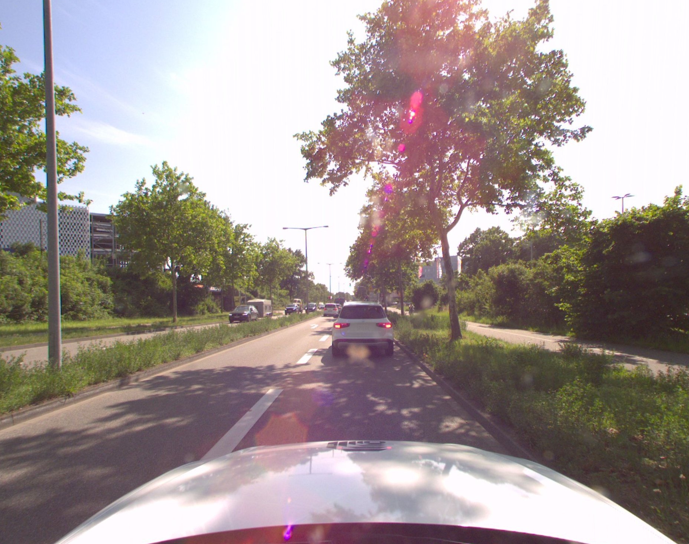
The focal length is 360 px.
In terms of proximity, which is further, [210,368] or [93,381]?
[210,368]

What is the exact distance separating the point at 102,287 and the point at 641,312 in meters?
45.7

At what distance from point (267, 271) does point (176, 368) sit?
53.3 meters

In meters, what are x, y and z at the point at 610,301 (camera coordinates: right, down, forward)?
(9.35, 1.03, 12.49)

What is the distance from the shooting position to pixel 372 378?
23.6ft

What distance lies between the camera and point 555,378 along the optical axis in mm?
5498

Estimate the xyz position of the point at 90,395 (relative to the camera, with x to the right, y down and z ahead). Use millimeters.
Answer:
(-4268, 2050, 5974)

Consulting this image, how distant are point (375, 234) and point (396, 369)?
19999mm

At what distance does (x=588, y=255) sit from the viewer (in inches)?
564

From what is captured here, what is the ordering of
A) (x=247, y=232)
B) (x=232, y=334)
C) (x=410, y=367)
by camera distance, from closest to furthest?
(x=410, y=367)
(x=232, y=334)
(x=247, y=232)

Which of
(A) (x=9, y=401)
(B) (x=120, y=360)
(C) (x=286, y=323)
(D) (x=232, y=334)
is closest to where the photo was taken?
(A) (x=9, y=401)

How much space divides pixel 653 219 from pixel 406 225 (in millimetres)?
9266

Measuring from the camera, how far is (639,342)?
39.3 feet

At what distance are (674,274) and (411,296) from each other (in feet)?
155

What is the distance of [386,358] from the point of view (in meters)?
9.89

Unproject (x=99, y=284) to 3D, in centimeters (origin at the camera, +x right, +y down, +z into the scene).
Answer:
(-2639, 142, 3932)

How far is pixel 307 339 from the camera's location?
51.0 ft

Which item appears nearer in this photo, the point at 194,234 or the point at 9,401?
the point at 9,401

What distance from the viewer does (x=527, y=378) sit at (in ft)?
18.5

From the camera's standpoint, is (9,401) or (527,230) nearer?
(9,401)

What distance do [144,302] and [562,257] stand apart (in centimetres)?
4326

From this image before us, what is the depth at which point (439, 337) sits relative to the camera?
44.8 ft

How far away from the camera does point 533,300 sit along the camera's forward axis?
69.2 feet
